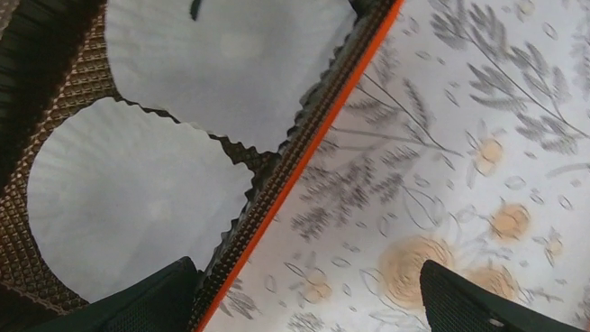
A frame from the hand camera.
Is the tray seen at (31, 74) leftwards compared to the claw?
yep

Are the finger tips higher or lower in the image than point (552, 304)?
In the image, the finger tips appear higher than point (552, 304).

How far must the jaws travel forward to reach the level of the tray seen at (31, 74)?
Roughly 2.4in ahead of the tips.

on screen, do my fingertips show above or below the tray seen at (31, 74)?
The fingertips appear below the tray seen at (31, 74) in the shot.

